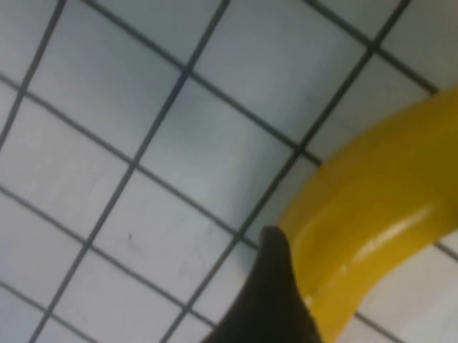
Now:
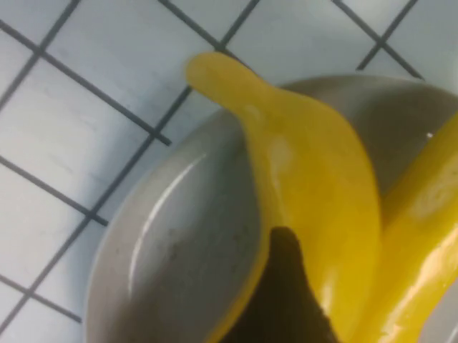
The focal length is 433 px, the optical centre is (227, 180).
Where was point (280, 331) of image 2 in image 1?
on the gripper
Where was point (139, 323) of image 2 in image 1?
out of view
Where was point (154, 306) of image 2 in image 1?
out of view
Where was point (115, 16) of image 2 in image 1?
out of view
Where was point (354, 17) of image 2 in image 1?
out of view
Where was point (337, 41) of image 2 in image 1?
out of view
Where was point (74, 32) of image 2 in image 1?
out of view
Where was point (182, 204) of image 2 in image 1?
out of view
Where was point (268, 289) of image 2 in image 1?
on the gripper
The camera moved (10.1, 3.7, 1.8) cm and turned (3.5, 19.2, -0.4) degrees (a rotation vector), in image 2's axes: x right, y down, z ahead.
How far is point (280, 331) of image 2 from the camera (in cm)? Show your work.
Match in image 1: it moves with the camera, so can't triangulate
Depth by eye ≈ 7.3 cm
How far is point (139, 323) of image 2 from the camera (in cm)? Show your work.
Match in image 1: out of view, so can't triangulate
Depth by eye ≈ 17.7 cm
